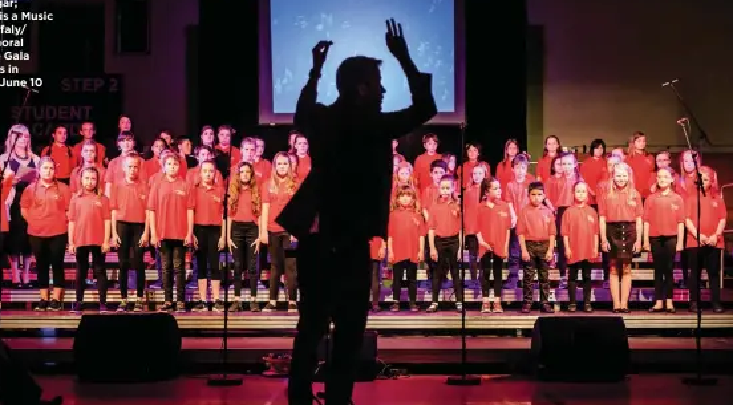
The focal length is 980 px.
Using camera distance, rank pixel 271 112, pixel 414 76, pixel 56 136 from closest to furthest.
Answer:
pixel 414 76, pixel 56 136, pixel 271 112

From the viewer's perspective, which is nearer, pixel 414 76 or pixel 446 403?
pixel 414 76

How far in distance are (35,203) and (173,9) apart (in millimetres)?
5437

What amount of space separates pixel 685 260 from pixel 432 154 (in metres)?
3.20

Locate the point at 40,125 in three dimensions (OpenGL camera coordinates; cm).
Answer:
(-455, 108, -1366)

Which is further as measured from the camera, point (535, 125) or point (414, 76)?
point (535, 125)

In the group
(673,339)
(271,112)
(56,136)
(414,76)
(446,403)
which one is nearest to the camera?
(414,76)

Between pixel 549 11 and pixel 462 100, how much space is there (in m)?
2.40

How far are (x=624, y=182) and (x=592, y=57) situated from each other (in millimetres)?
5192

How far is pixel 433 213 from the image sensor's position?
33.6 feet

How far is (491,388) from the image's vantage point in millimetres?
7116

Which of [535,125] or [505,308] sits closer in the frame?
[505,308]

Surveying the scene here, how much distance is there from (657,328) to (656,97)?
5.98 meters

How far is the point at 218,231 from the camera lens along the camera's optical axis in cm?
1000

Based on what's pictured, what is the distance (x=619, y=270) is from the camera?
395 inches

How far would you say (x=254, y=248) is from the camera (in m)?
10.1

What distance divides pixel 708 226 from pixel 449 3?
16.2 ft

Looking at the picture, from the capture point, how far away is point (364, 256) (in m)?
4.52

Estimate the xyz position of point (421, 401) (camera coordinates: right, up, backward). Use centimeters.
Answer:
(36, -131, -646)

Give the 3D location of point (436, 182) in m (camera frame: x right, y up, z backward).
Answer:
(0.75, 0.21, -10.58)

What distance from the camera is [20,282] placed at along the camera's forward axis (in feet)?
36.1

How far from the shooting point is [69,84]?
13.8 metres

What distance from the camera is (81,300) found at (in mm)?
9991
